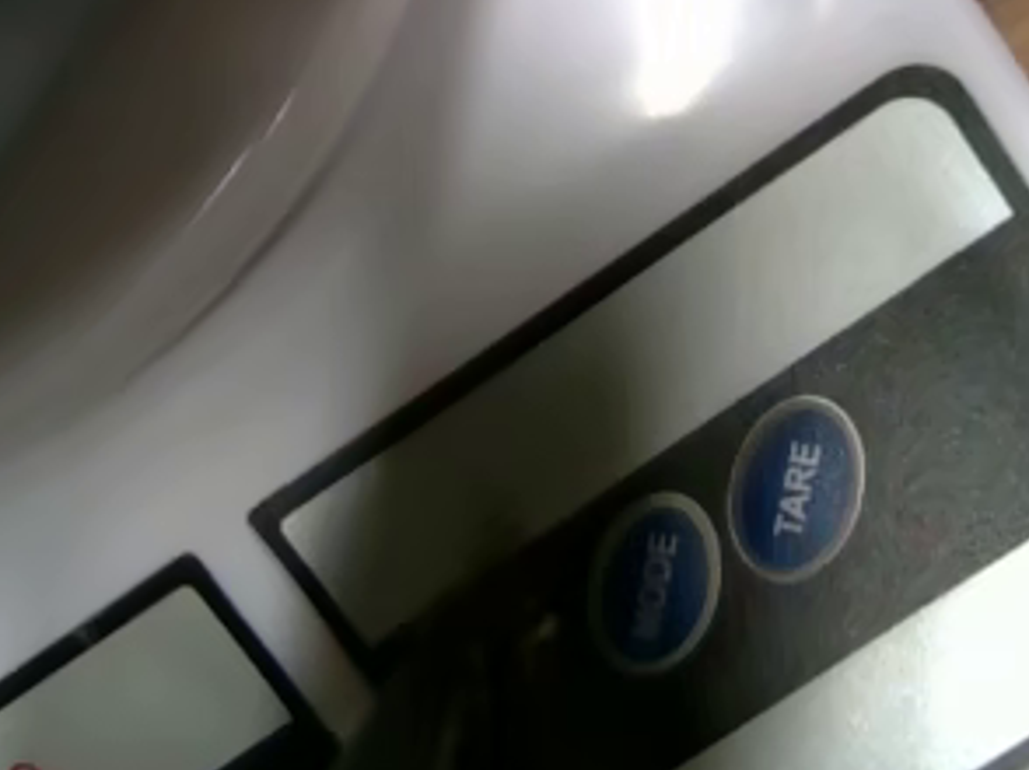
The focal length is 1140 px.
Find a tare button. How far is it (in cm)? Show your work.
Pixel: (796, 481)
Edge pixels: (796, 400), (796, 579)
Size in pixels = 579 − 400 = 179 px
Real size ≈ 1.5 cm
Distance = focal length × real size ÷ size in pixels = 1140 × 1.5 ÷ 179 = 9.6 cm
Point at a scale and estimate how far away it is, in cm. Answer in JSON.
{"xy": [694, 358], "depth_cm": 9.3}
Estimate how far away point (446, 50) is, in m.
0.092
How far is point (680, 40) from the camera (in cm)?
9.1
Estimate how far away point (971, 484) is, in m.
0.094
